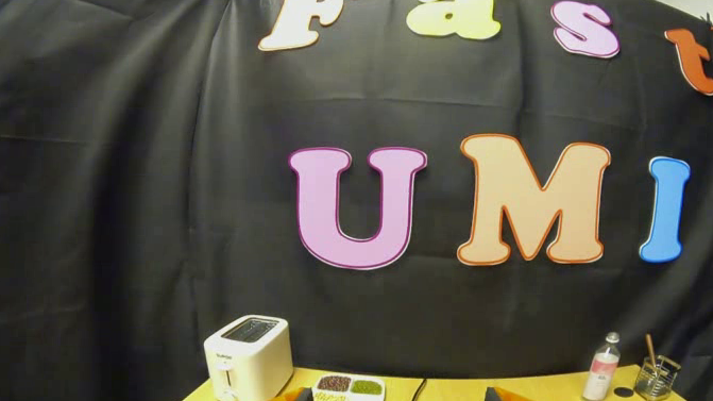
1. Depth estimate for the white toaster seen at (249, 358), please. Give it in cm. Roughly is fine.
In camera coordinates, the white toaster seen at (249, 358) has a depth of 52 centimetres.
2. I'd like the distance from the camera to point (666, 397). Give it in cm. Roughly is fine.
The distance between the lens and point (666, 397) is 40 centimetres.
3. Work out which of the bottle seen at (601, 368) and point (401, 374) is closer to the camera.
Of the two, the bottle seen at (601, 368) and point (401, 374), the one nearest the camera is the bottle seen at (601, 368).
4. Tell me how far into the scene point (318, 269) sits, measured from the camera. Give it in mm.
Point (318, 269) has a depth from the camera of 732 millimetres.
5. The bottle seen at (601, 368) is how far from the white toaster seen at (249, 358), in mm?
A straight line from the white toaster seen at (249, 358) to the bottle seen at (601, 368) would be 691 millimetres long.
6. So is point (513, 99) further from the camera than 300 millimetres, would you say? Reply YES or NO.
YES
